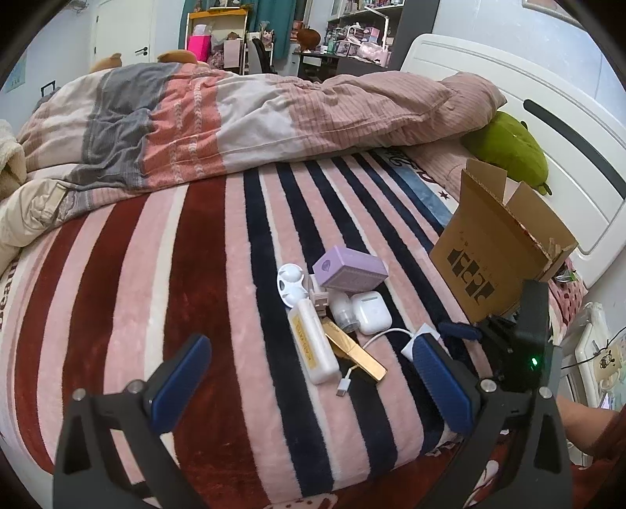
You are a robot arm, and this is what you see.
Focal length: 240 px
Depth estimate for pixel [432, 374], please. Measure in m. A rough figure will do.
Estimated at 0.08m.
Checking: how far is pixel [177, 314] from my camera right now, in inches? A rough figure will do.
Its depth is about 9in.
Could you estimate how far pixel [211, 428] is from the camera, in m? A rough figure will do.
I'd estimate 0.16m.
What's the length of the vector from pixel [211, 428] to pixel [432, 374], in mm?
Around 186mm.
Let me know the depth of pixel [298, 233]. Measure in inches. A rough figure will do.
Looks like 14in.
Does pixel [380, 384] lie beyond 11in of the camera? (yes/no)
no
